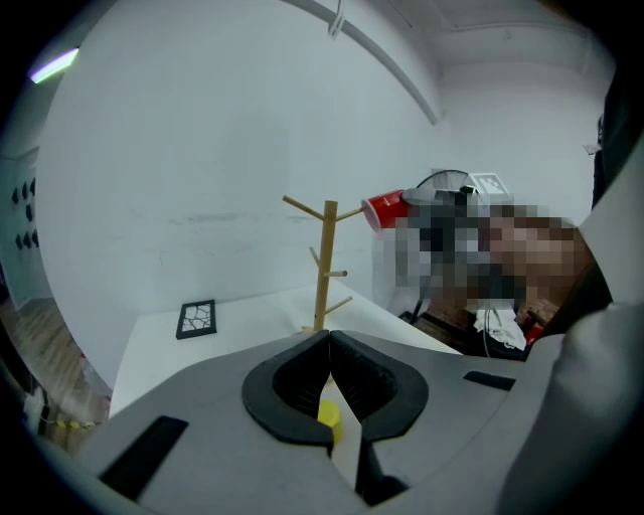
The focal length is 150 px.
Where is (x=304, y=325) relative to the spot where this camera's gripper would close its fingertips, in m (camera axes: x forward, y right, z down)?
(0.314, -0.071, 0.149)

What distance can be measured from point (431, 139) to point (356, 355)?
1732 millimetres

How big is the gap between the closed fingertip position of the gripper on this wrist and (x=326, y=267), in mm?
157

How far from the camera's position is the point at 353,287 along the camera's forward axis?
870mm

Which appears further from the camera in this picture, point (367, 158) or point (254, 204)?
point (367, 158)

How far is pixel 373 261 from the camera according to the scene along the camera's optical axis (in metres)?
0.919

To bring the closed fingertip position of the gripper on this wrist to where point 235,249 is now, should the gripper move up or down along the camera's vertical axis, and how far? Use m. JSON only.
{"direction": "up", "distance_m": 0.076}

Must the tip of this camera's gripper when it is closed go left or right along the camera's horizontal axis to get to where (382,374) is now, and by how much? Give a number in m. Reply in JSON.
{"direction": "right", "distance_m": 0.018}

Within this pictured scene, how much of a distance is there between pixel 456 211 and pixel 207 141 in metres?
0.608

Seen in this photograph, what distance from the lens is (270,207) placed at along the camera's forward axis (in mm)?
481

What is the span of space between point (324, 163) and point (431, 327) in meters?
2.015

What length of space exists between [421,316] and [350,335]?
210.3cm

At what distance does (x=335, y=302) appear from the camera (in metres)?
0.559

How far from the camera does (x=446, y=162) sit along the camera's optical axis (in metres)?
1.158

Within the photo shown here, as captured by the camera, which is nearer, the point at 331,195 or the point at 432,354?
the point at 432,354

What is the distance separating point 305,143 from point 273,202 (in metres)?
0.251

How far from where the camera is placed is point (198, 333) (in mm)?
308

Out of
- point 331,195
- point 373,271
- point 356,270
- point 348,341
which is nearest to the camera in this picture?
point 348,341

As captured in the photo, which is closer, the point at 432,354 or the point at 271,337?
the point at 432,354

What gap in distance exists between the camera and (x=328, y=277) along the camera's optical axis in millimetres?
272

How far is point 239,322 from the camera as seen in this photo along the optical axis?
393 millimetres

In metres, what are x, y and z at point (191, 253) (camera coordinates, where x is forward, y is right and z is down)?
(0.372, -0.403, -0.009)

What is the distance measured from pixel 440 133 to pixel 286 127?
170.2 cm

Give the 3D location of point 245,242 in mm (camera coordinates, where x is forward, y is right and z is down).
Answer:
(464, -264, -46)

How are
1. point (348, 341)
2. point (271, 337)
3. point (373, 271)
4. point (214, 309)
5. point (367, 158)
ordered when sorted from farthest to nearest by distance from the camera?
point (373, 271) → point (367, 158) → point (214, 309) → point (271, 337) → point (348, 341)

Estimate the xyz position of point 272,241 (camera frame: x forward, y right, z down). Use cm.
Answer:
(51.8, -18.8, -5.3)

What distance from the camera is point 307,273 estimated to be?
64.5 cm
